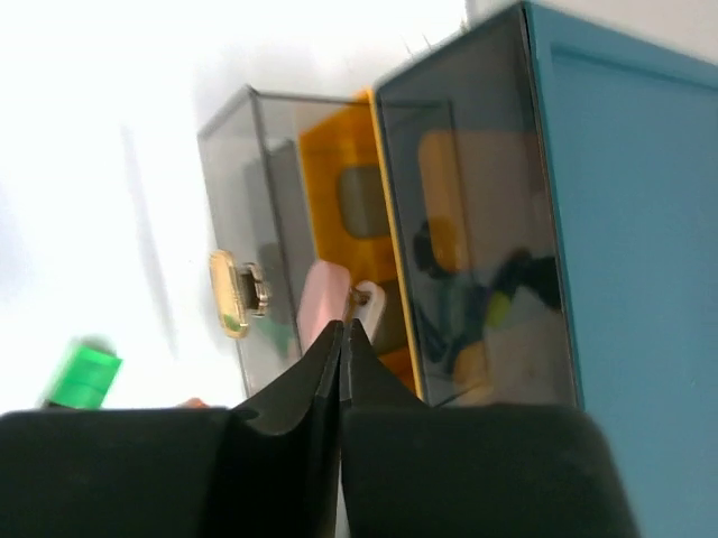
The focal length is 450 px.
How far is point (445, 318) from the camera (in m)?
0.19
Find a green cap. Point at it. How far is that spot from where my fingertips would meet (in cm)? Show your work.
Where the fingertips would meet: at (345, 329), depth ≈ 14.9 cm
Green cap: at (88, 376), depth ≈ 24.8 cm
Ahead = object depth - fingertip depth = 24.8 - 14.9 = 9.9 cm
Right of the fingertips ≈ -14.9 cm
Down from the fingertips ≈ 3.9 cm
Total distance = √(ahead² + right² + down²) = √(9.9² + (-14.9)² + 3.9²) = 18.3 cm
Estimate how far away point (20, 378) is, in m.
0.24
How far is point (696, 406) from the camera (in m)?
0.21
